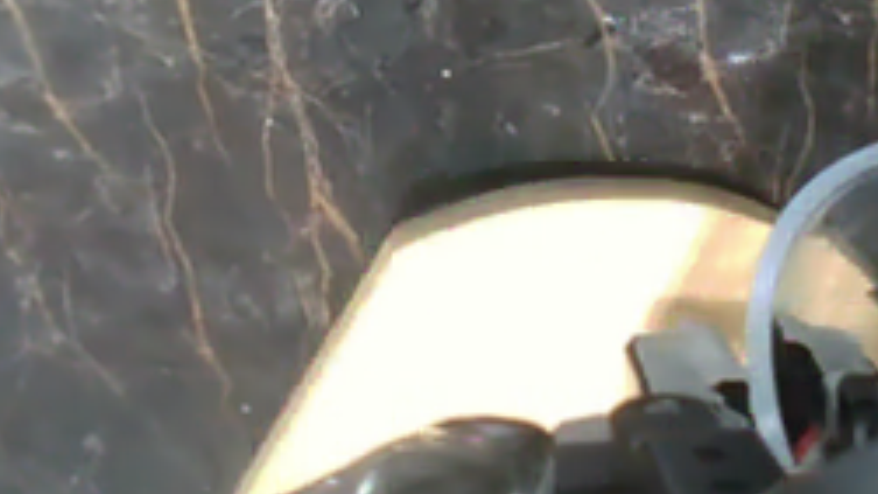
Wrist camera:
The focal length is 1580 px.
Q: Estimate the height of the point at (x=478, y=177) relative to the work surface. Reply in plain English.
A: The point at (x=478, y=177) is 0.0 centimeters above the work surface.
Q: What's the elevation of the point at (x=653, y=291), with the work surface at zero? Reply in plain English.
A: Measured up from the work surface, the point at (x=653, y=291) is at 1.9 centimeters.
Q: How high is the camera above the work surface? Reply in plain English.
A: The lens's height over the work surface is 26.9 centimeters.
